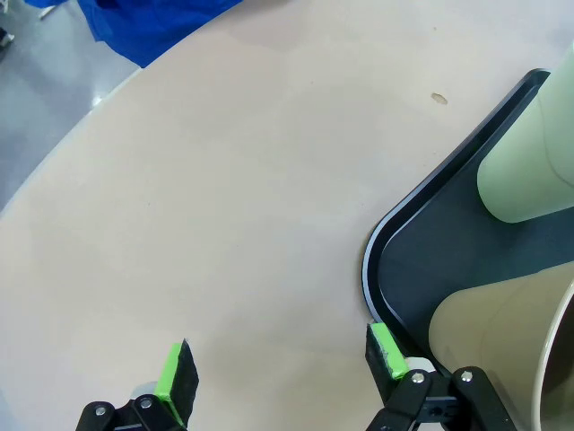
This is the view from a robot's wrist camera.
Distance from camera: which is greater, pixel column 182, row 168 or pixel column 68, row 75?
pixel column 68, row 75
Distance from camera: which is greater, pixel column 17, row 136 or pixel column 561, row 241?
pixel column 17, row 136
For the log: distance between pixel column 561, row 241 and pixel column 182, row 168? Report lengths in inches.
13.6
Work out how far pixel column 463, row 70 is from the camera's viewpoint. Report lengths in inches.
10.2
Tell me the distance from the viewpoint to pixel column 120, row 254. Report lengths in inches.
10.1
For this image, determine the depth of pixel column 90, row 177. Report lengths in inches.
10.9
How far is pixel column 90, row 177 to pixel column 120, row 254? Report lengths in inches.
3.5
